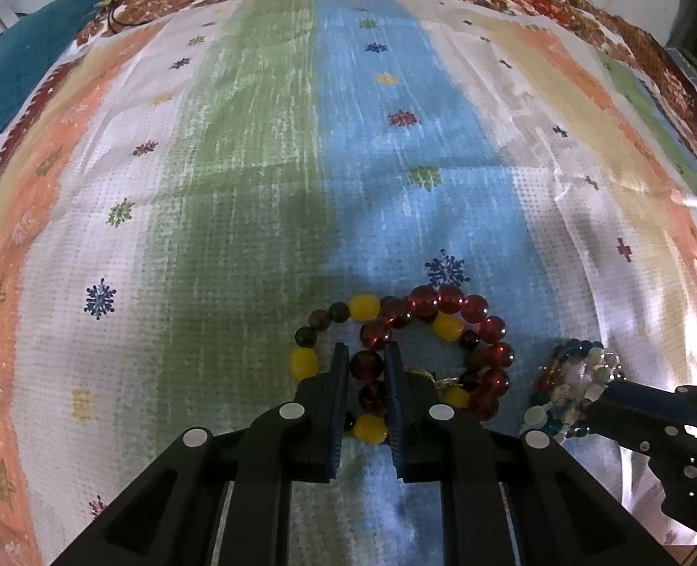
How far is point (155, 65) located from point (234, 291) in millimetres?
283

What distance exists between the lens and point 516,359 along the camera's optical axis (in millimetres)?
133

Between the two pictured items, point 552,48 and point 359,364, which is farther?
point 552,48

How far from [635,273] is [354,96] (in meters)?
0.240

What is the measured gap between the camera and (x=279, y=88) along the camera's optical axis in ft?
0.659

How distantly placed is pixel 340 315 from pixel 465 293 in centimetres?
6.1

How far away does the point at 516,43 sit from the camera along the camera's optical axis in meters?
0.283

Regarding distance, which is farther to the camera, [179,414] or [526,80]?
[526,80]

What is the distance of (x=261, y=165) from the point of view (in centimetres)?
17.1

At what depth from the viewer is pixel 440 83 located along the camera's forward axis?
213 millimetres

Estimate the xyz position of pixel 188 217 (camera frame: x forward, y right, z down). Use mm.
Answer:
(156, -89, -36)

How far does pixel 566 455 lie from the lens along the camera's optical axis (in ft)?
0.172

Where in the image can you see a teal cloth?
[8,73]

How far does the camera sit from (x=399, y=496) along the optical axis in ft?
0.351

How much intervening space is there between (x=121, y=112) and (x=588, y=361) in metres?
0.382

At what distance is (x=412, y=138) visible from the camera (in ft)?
0.602

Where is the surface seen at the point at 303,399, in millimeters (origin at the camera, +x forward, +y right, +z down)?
(87, -14, 34)

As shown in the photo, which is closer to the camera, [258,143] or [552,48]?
[258,143]
